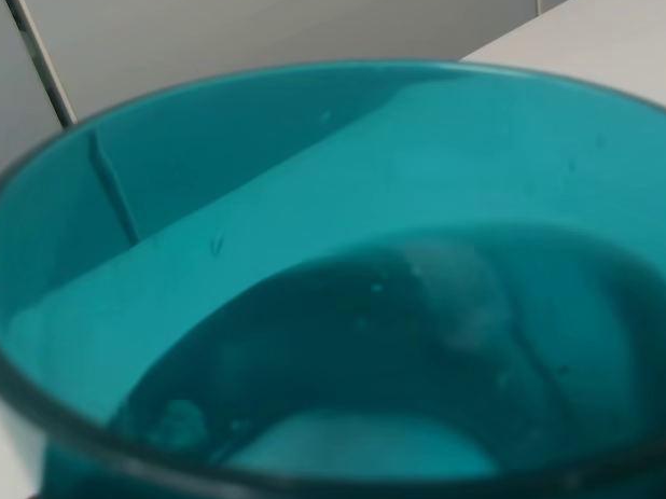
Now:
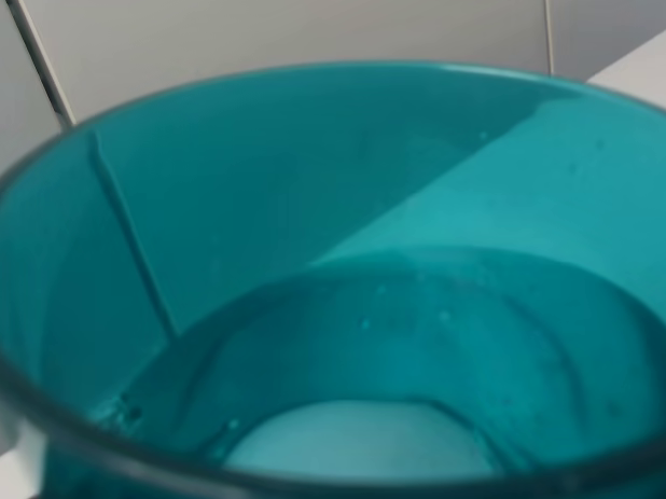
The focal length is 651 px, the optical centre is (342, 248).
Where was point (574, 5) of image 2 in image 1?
out of view
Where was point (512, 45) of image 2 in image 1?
out of view
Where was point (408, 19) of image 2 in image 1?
out of view
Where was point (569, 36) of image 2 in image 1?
out of view
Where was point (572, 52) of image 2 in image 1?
out of view
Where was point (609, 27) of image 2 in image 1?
out of view
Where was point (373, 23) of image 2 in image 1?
out of view
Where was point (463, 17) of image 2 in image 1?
out of view
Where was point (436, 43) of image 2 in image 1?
out of view
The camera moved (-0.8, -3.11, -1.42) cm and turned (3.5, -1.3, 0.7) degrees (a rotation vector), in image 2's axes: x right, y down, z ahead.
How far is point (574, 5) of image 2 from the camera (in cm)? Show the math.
Match in image 1: out of view, so can't triangulate
Depth ≈ 59.4 cm
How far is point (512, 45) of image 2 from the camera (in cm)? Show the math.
Match in image 1: out of view, so can't triangulate
Depth ≈ 58.1 cm
